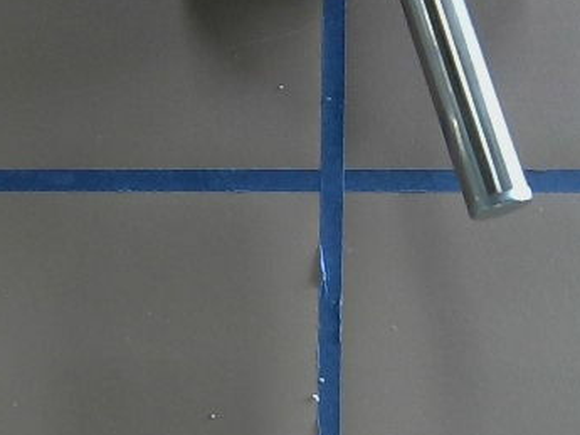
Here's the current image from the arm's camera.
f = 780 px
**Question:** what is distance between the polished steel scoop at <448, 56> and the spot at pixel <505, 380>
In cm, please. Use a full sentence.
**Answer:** The vector from the polished steel scoop at <448, 56> to the spot at pixel <505, 380> has a length of 15.9 centimetres.

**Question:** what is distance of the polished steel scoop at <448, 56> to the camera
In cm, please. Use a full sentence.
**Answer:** Seen from the camera, the polished steel scoop at <448, 56> lies at a depth of 23.5 centimetres.

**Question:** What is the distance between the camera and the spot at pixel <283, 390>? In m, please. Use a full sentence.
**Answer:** The spot at pixel <283, 390> appears at a camera distance of 0.338 metres.

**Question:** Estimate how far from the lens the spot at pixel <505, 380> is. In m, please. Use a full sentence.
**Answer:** The spot at pixel <505, 380> is at a depth of 0.331 metres.

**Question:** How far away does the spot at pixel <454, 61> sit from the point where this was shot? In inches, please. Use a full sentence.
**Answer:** The distance from the camera to the spot at pixel <454, 61> is 9.2 inches.

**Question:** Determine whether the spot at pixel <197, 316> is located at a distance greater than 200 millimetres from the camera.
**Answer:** Yes.

